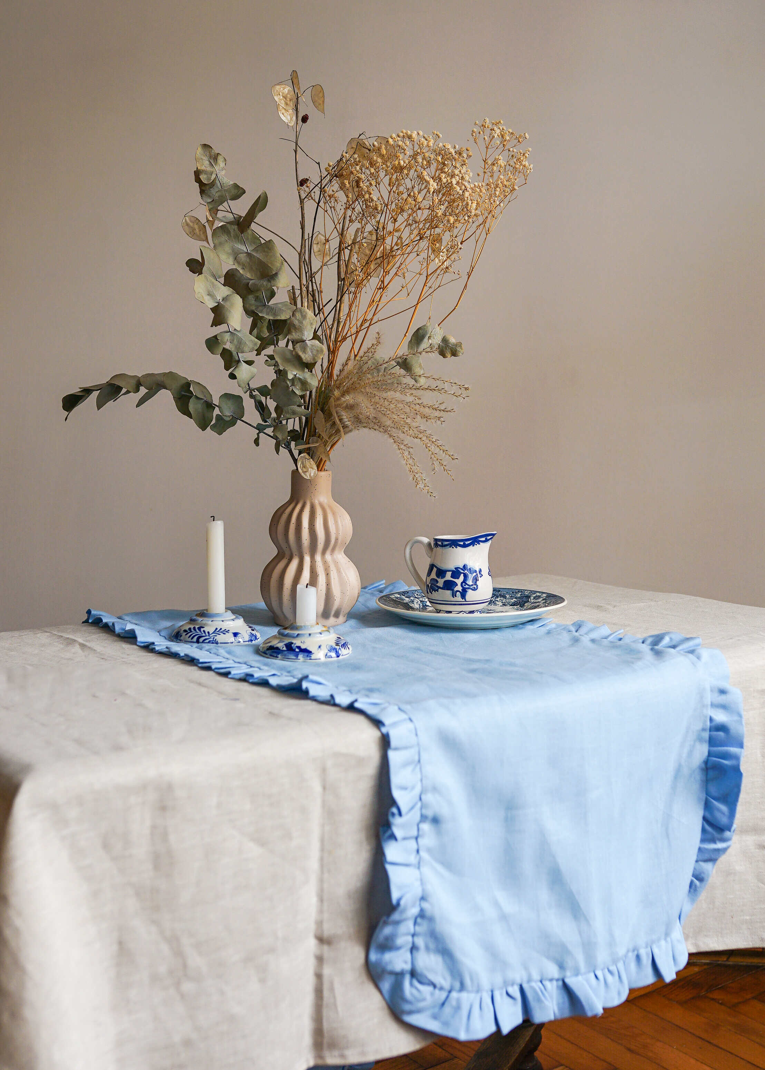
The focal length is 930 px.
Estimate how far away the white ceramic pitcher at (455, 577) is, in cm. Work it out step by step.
Endpoints: (408, 571), (489, 571)
True size ≈ 10.3 cm
Size in the image = 489 - 408 = 81 px
Depth = focal length × true size / size in the image = 930 × 10.3 / 81 = 118.3 cm
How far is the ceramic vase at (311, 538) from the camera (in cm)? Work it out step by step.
Endpoints: (324, 470), (324, 625)
True size ≈ 19.7 cm
Size in the image = 625 - 470 = 155 px
Depth = focal length × true size / size in the image = 930 × 19.7 / 155 = 118.2 cm
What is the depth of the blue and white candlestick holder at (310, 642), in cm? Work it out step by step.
Endpoints: (257, 649), (351, 649)
True size ≈ 10.0 cm
Size in the image = 351 - 257 = 94 px
Depth = focal length × true size / size in the image = 930 × 10.0 / 94 = 98.9 cm
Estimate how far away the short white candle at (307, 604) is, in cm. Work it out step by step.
Endpoints: (306, 584), (305, 625)
True size ≈ 4.4 cm
Size in the image = √((306 - 305)² + (625 - 584)²) = 41 px
Depth = focal length × true size / size in the image = 930 × 4.4 / 41 = 99.8 cm
